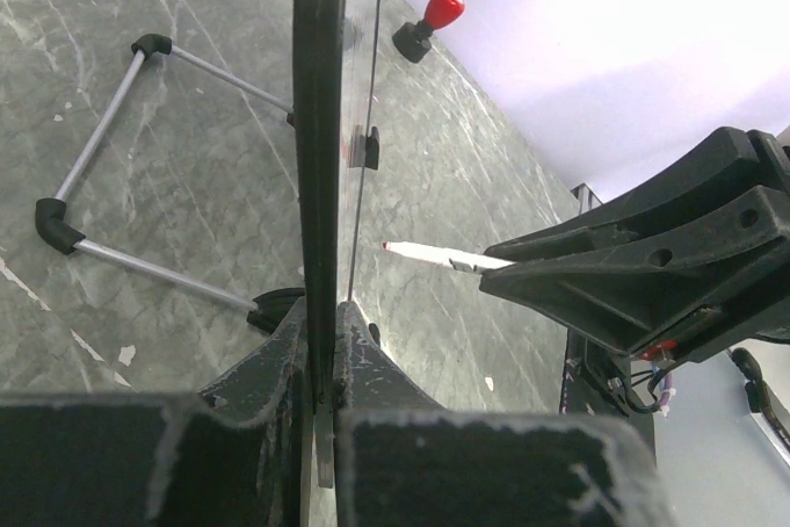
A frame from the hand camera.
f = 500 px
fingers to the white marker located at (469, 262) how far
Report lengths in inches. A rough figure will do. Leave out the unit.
5

